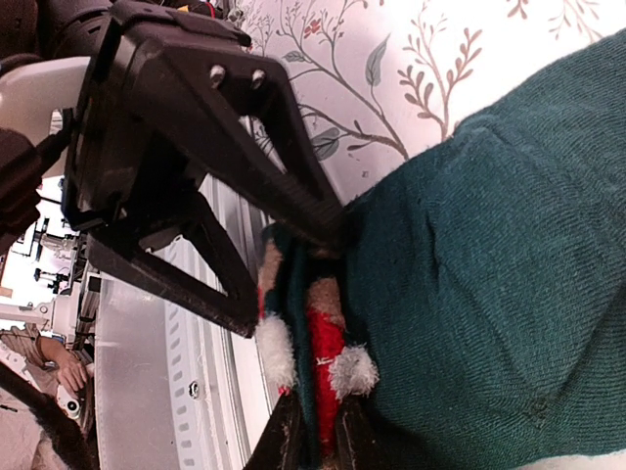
Operator: Report the point-to-point distance between the spot at (543, 29) and the spot at (384, 221). Report lengths in millimeters.
Robot: 82 mm.
Operator: Report the point-to-point distance between the spot at (527, 427) and the spot at (462, 176). Report lengths in millimeters.
Robot: 56 mm.
Operator: Report the point-to-point distance between the spot at (357, 22) and the spot at (110, 95). Report lengths in millimeters.
Robot: 123 mm.
